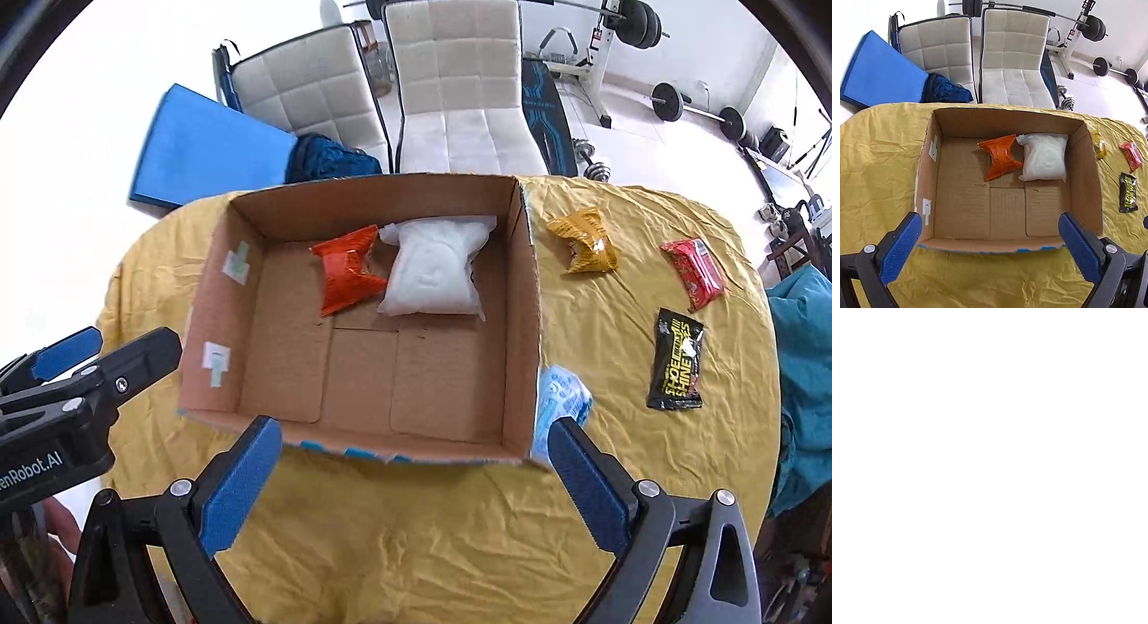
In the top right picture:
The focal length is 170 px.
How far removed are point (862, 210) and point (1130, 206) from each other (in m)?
0.75

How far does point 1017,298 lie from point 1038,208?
0.731ft

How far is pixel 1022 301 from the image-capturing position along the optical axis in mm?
267

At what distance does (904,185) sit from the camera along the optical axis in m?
0.35

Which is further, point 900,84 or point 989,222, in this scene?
point 900,84

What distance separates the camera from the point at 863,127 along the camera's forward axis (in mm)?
381

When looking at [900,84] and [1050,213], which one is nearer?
[1050,213]

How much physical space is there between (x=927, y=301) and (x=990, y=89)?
3.157 ft

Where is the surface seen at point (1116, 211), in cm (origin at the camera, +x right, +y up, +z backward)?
(35.6, -16.0, -37.0)

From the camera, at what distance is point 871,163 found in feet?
1.15

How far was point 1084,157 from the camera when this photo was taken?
33.5cm

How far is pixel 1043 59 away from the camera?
1.47m

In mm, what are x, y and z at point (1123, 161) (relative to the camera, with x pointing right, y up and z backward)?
(438, -17, -441)

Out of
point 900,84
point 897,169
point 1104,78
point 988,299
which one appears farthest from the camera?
point 1104,78

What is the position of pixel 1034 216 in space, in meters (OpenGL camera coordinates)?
(0.091, -0.137, -0.347)

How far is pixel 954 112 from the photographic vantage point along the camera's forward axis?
12.37 inches

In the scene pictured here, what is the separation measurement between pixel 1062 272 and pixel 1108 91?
2259 mm

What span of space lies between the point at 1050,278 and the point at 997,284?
126 mm

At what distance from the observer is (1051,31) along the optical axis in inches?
61.00

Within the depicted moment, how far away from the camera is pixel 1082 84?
5.503 ft

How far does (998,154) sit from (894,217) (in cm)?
27.4

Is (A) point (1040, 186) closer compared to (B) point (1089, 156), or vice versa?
(B) point (1089, 156)

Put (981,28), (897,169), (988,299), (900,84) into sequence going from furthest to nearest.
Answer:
(981,28) → (900,84) → (897,169) → (988,299)
